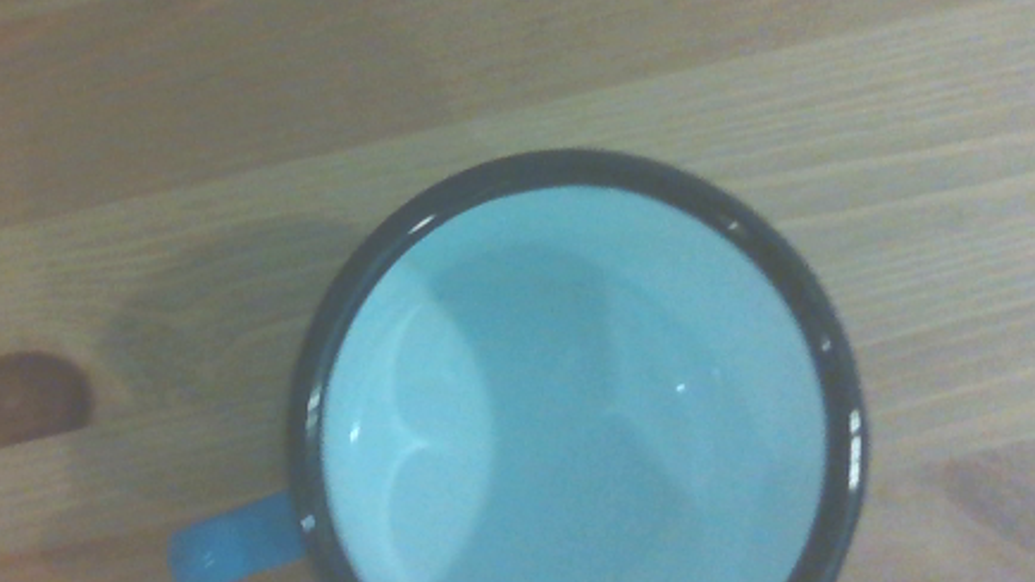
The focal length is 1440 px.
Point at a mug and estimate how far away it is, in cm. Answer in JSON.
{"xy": [583, 442], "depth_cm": 30.2}
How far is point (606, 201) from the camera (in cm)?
24.3
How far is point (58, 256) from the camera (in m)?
0.316
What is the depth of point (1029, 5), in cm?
31.8
